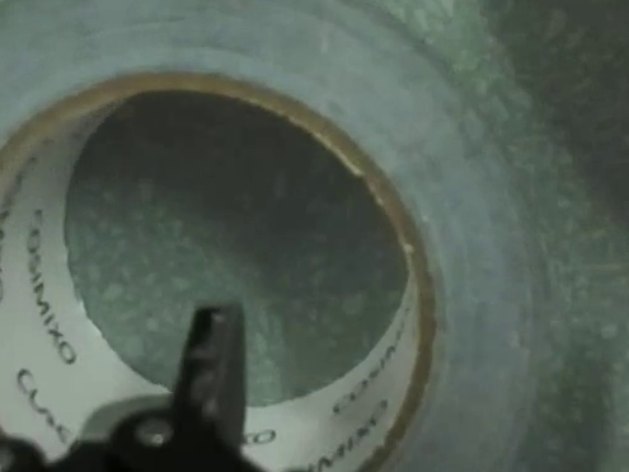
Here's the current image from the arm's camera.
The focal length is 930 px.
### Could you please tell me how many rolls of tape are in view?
Just one

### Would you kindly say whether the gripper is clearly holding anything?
Nothing clearly held

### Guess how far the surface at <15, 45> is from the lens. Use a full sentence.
The distance between the lens and the surface at <15, 45> is 14.4 cm.

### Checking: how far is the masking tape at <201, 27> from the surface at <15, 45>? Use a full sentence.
The segment joining the masking tape at <201, 27> and the surface at <15, 45> has a length of 3.0 cm.

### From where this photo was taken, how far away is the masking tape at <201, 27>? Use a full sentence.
The estimated depth of the masking tape at <201, 27> from the camera is 14.0 cm.

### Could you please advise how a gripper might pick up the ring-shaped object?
Pinch its ring wall, one finger inside

